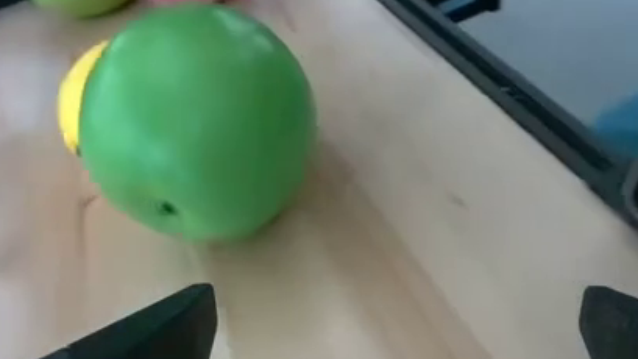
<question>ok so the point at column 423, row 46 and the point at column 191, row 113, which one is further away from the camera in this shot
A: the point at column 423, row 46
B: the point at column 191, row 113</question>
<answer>A: the point at column 423, row 46</answer>
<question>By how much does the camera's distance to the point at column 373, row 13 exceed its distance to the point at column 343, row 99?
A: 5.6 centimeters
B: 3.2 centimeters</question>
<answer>A: 5.6 centimeters</answer>
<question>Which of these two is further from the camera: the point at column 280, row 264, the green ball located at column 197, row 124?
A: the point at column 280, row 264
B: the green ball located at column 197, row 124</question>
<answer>A: the point at column 280, row 264</answer>
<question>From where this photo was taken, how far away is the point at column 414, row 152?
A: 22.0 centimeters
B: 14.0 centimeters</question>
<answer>A: 22.0 centimeters</answer>
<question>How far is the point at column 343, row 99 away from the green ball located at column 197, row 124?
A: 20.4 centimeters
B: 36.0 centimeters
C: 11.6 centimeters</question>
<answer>C: 11.6 centimeters</answer>
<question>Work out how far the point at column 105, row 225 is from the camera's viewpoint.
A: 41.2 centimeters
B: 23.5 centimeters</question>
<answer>B: 23.5 centimeters</answer>
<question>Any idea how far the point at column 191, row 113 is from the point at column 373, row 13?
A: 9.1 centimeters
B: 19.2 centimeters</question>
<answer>B: 19.2 centimeters</answer>
